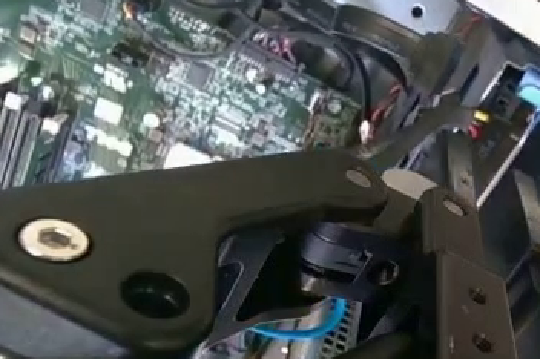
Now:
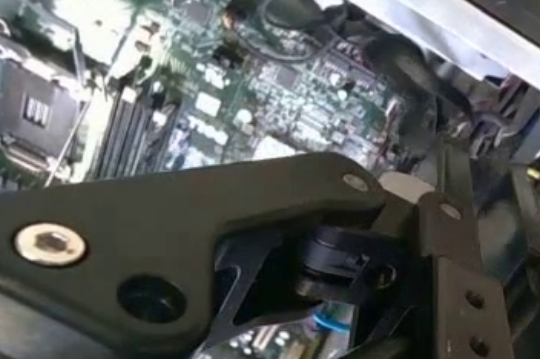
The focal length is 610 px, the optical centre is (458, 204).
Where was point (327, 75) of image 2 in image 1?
[243, 71]
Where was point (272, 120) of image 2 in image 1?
[183, 125]
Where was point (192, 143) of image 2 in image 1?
[91, 157]
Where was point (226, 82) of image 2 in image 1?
[129, 84]
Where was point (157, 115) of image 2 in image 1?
[47, 124]
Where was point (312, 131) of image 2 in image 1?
[228, 134]
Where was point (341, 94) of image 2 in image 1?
[259, 90]
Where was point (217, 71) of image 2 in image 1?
[117, 72]
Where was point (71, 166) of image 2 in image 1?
out of view
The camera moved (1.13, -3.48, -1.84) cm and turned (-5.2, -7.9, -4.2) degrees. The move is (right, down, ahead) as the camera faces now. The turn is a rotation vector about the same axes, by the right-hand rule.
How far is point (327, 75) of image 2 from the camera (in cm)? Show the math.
In image 1: (243, 71)
Lens distortion: small
Without the rotation = (243, 71) rotated by (5.2, 7.9, 4.2) degrees = (342, 5)
Disparity in y = 5 - 75 = -70 px
Pixels from centre = 5 - 204 = -199 px
Depth = (focal length * move down - pixels from centre * move ahead) / disparity = (610 * (-3.48) - (-199) * (-1.84)) / (-70) = (-2122.8 - 366.16) / (-70) = -2488.96 / (-70) = 35.6 cm
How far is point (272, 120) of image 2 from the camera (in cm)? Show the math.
In image 1: (183, 125)
Lens distortion: small
Without the rotation = (183, 125) rotated by (5.2, 7.9, 4.2) degrees = (283, 57)
Disparity in y = 57 - 120 = -63 px
Pixels from centre = 57 - 204 = -147 px
Depth = (focal length * move down - pixels from centre * move ahead) / disparity = (610 * (-3.48) - (-147) * (-1.84)) / (-63) = (-2122.8 - 270.48) / (-63) = -2393.28 / (-63) = 38.0 cm
